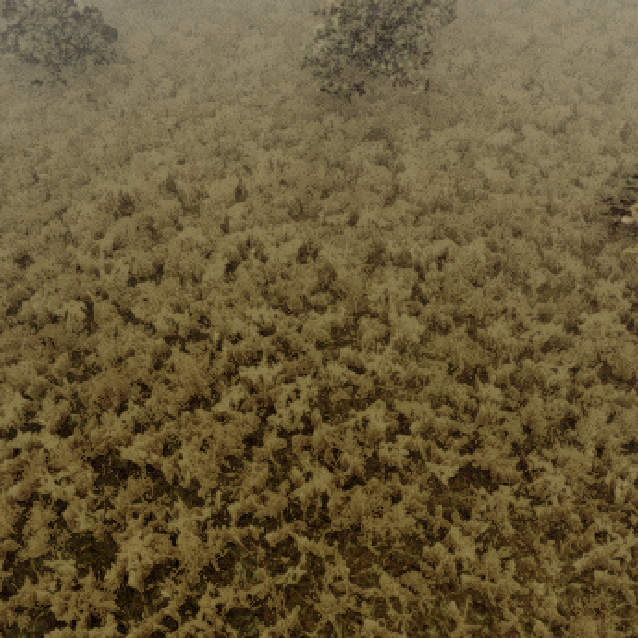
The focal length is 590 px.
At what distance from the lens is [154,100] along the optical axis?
46.3 feet

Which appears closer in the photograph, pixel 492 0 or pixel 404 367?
pixel 404 367

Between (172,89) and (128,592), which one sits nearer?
(128,592)

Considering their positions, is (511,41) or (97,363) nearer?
(97,363)

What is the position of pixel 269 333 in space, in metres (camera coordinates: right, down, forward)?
(-0.85, 0.19, 9.86)

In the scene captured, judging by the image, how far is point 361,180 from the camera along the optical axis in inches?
465

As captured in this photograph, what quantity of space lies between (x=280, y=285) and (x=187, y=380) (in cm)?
244

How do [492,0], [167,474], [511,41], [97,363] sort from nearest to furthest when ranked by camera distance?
[167,474]
[97,363]
[511,41]
[492,0]

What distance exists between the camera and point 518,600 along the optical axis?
7.30 metres

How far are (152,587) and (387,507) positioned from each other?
2.96 meters

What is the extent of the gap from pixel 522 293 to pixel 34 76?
14.3m

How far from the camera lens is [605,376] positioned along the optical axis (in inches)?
355

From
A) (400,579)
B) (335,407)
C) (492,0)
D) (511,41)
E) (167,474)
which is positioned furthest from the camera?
(492,0)

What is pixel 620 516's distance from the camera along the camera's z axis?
7631 mm

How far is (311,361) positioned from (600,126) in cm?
865

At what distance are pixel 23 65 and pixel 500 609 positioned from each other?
62.7ft

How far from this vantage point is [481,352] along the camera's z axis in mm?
9260

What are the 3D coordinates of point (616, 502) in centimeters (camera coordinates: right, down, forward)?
(347, 207, 776)

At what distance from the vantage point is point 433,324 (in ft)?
32.1

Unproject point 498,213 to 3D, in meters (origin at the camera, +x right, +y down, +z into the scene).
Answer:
(3.21, -1.97, 10.84)

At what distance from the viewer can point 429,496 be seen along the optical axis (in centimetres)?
806

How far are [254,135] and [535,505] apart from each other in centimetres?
959

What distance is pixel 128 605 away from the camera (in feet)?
24.3
